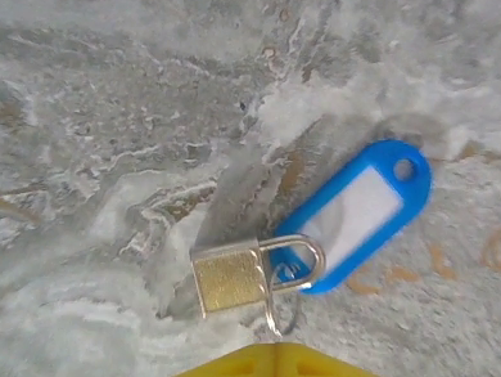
If I pad the canvas so the blue key tag at (378, 193) ends up centred, which side needs no padding, left or right?
[A] right [B] left
B
If the goal is to get the blue key tag at (378, 193) farther from the photo's vertical midline, should I tap its right or left side?
[A] left [B] right
A
